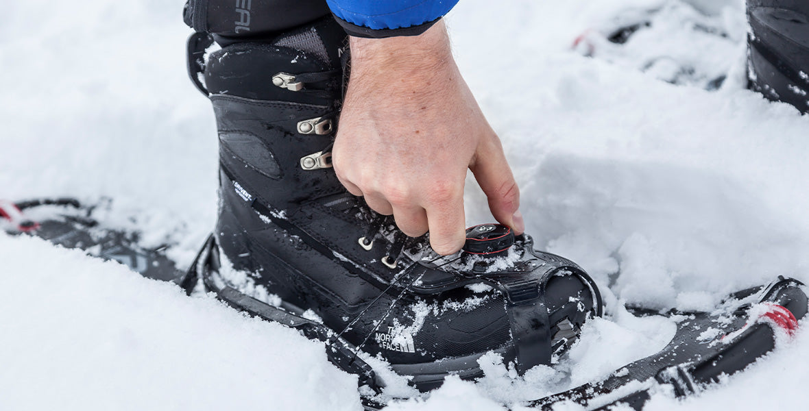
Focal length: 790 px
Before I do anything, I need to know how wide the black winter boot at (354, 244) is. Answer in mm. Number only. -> 108
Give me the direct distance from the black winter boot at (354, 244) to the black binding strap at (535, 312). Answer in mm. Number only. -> 151
